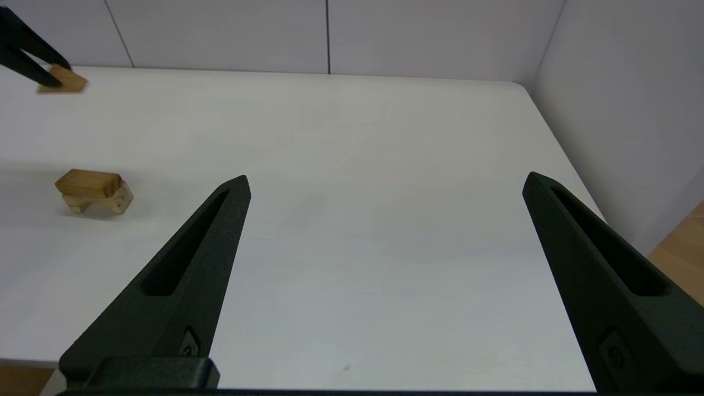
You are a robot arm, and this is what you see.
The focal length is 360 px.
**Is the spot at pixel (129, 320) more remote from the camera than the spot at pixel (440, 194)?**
Nope.

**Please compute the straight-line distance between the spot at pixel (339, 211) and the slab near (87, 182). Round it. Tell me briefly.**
Somewhere around 29 centimeters.

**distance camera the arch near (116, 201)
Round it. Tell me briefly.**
Looks like 42 centimeters.

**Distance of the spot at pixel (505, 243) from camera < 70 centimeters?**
Yep.

